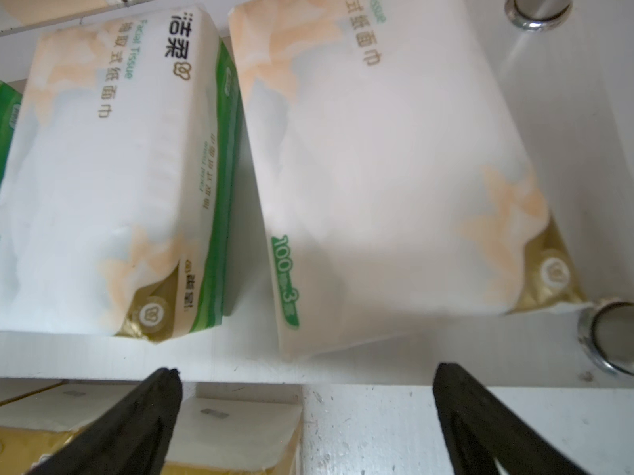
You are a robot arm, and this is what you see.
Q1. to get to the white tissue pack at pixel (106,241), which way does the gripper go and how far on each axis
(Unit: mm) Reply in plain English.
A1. Getting the fingertips onto the white tissue pack at pixel (106,241) requires moving 74 millimetres to the left, 40 millimetres up and 25 millimetres forward.

